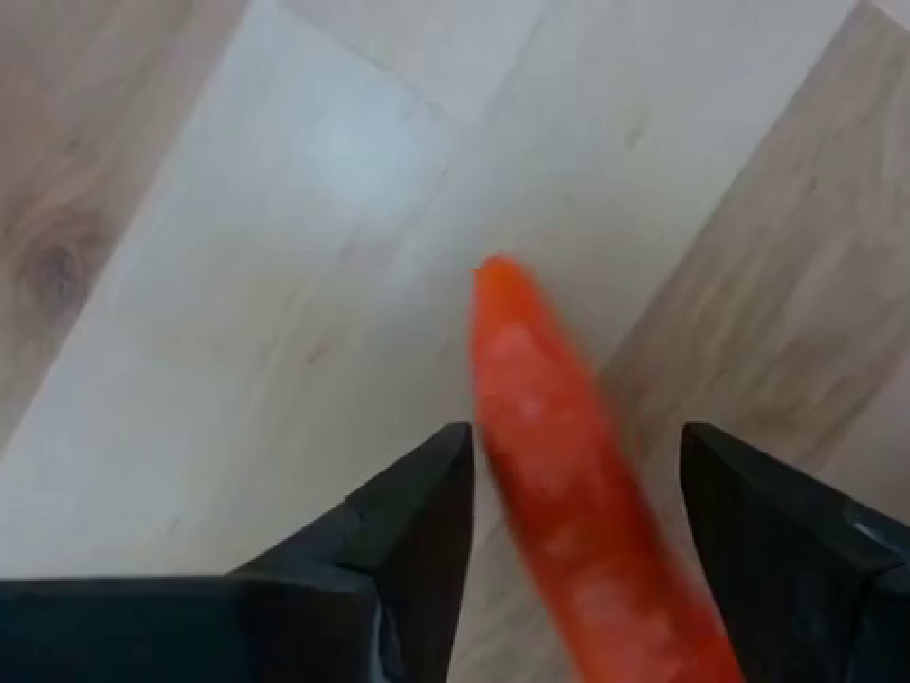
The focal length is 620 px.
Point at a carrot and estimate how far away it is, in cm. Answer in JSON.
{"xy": [564, 496], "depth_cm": 9.8}
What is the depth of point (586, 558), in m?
0.098
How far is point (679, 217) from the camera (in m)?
0.110
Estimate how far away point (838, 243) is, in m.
0.111
